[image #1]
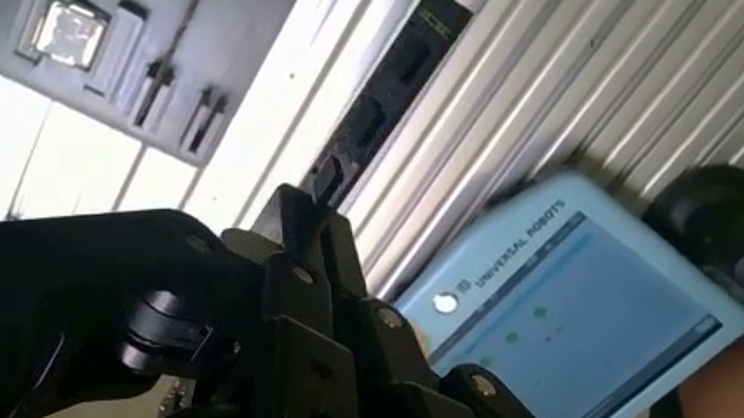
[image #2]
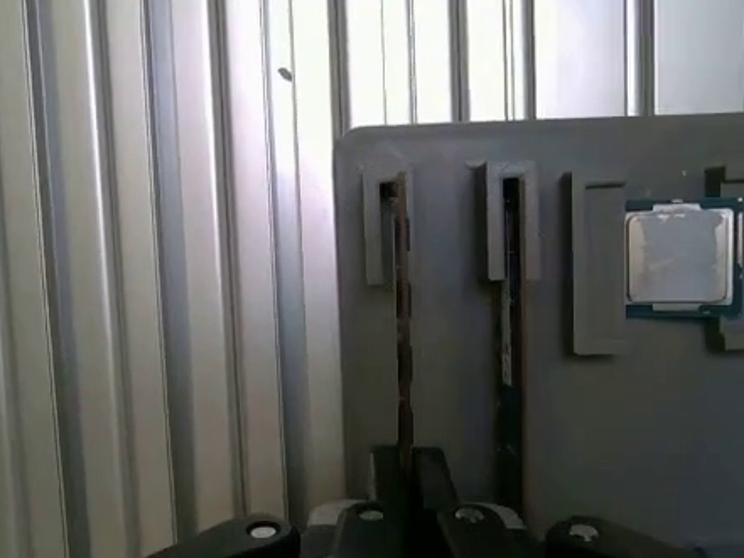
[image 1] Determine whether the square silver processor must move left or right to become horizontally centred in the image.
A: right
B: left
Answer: A: right
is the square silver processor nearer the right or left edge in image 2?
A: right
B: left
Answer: A: right
